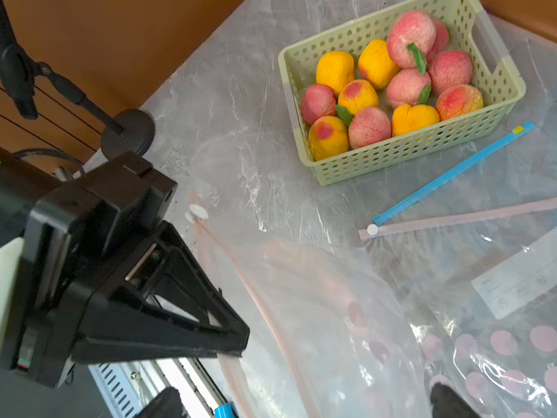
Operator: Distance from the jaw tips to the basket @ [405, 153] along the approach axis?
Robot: 38.0 centimetres forward.
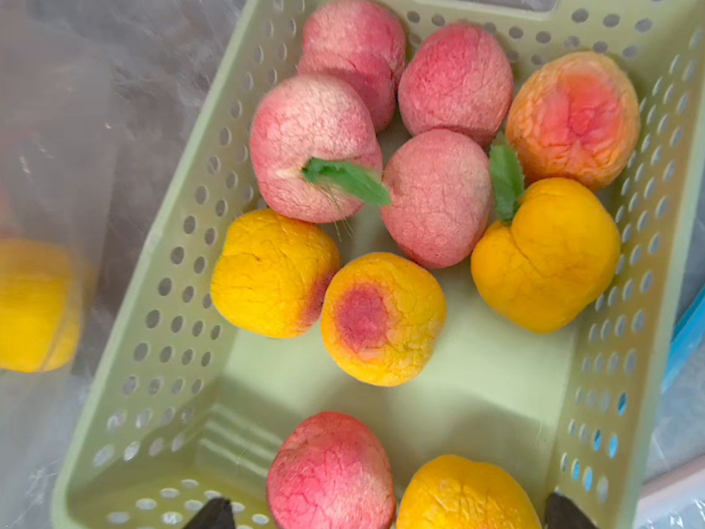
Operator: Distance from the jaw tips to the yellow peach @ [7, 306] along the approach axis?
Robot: 11.6 centimetres forward.
